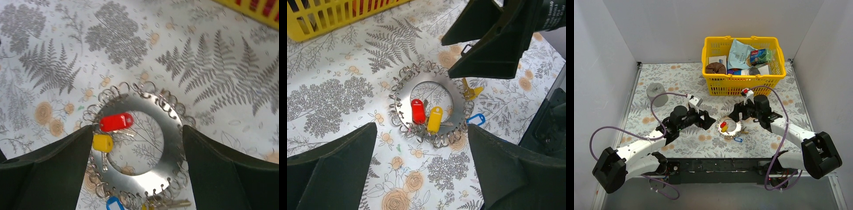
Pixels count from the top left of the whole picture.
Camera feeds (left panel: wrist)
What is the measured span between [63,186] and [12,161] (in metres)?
0.030

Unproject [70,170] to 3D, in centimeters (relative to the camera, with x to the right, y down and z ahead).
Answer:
(-4.0, 3.8, 10.0)

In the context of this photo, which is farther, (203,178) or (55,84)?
(55,84)

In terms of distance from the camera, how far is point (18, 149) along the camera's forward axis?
1.021ft

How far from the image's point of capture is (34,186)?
0.067m

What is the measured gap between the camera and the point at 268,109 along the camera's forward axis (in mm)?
193

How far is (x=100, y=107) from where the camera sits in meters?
0.266

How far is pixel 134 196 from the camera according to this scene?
0.227 meters

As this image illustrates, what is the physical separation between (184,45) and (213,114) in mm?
99

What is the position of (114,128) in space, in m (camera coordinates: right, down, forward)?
(-0.035, 0.033, 0.243)

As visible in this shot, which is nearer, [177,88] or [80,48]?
[177,88]

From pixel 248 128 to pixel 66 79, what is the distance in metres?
0.276

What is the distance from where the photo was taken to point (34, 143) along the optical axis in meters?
0.300

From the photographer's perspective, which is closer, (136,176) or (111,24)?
(136,176)

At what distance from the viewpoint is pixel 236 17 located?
0.220 meters

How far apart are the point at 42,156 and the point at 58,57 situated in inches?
10.86

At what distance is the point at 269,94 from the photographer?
19.5 cm
